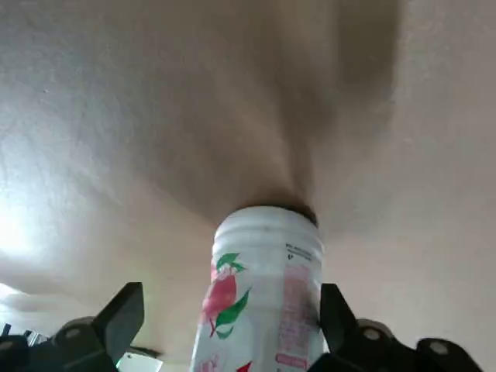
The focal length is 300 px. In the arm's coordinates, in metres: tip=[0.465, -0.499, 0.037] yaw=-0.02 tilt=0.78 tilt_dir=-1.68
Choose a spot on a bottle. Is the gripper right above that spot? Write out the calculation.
Bottle: at (263, 287)
Going straight down, the gripper lands at: (242, 216)
Offset right in the picture ≈ 0.016 m
Offset up in the picture ≈ 0.022 m, ignoring height (the point only appears below the landing spot because of the viewpoint)
Picture right, in the arm's axes = (cos(yaw), sin(yaw)) = (cos(-0.02), sin(-0.02)) = (1.000, -0.020)
Picture up, in the arm's axes = (-sin(yaw), cos(yaw)) = (0.020, 1.000)
Move = offset right × picture right + offset up × picture up = 0.016 × (1.000, -0.020) + 0.022 × (0.020, 1.000) = (0.016, 0.022) m
New position = tip + move = (0.465, -0.499) + (0.016, 0.022) = (0.481, -0.477) m
Distance to move = √(0.016² + 0.022²) = 0.027 m
Lined up (within 0.02 m)? 0.027 ≥ 0.02, so no
